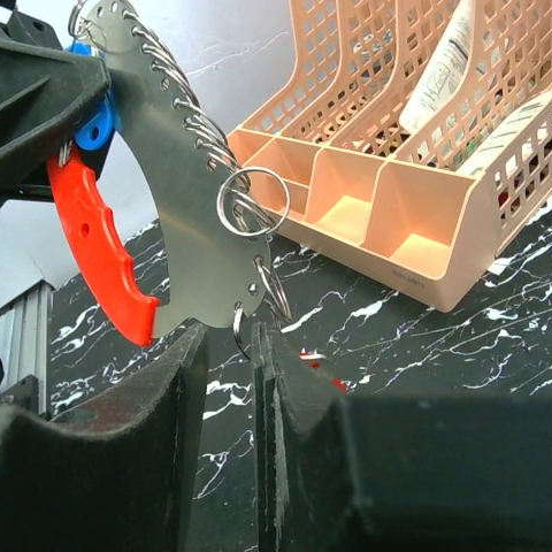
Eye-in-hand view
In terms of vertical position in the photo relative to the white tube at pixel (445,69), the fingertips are further down.
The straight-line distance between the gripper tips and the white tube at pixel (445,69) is 0.43 metres.
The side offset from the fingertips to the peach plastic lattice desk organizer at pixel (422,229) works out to 0.17 metres to the right.
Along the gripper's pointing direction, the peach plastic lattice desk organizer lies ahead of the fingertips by 0.21 metres.
